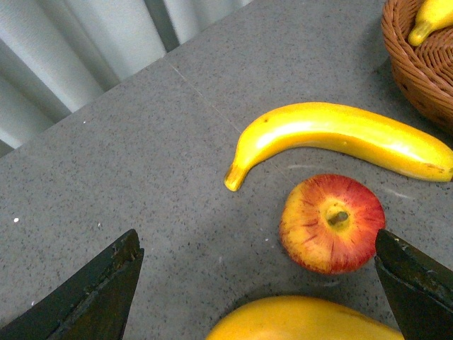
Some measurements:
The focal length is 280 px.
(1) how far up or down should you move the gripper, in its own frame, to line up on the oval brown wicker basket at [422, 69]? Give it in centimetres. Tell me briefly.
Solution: Approximately 3.0 centimeters up.
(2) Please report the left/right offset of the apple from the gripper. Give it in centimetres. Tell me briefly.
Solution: About 6.3 centimeters to the right.
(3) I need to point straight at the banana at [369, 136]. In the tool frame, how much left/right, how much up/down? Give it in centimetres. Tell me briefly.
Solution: Move 11.0 centimeters to the right and 2.0 centimeters down.
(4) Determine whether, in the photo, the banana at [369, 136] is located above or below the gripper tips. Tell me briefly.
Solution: The banana at [369, 136] appears above the gripper tips in the photo.
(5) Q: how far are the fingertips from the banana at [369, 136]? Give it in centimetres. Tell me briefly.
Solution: Distance is 18.0 centimeters.
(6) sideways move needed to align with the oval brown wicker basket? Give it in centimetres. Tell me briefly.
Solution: Around 15.0 centimeters to the right.
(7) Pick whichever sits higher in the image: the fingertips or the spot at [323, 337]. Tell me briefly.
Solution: In the image, the fingertips appear higher than the spot at [323, 337].
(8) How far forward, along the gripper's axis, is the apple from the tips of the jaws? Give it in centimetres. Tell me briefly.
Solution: The apple is 7.2 centimeters ahead.
